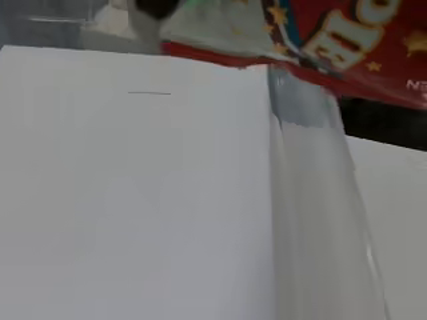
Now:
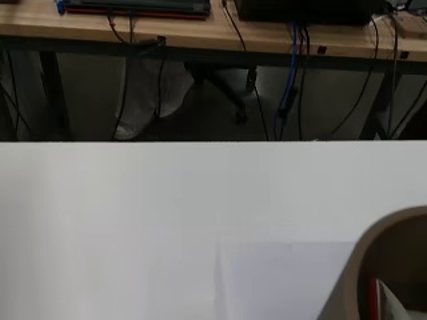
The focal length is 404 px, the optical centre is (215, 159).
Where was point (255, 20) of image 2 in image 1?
out of view
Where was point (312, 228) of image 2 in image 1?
out of view
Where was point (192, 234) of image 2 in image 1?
out of view
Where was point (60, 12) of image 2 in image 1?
out of view
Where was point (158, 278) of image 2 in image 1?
out of view
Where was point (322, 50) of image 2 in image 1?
out of view
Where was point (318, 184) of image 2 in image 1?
out of view
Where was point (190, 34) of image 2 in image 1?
out of view
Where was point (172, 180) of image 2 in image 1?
out of view
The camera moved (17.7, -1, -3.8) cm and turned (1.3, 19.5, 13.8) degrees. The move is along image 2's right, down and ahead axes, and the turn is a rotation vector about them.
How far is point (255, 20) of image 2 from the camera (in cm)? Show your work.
Match in image 1: out of view, so can't triangulate
Estimated depth ≈ 103.0 cm
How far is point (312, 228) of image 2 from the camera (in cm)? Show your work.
Match in image 1: out of view, so can't triangulate
Estimated depth ≈ 48.6 cm
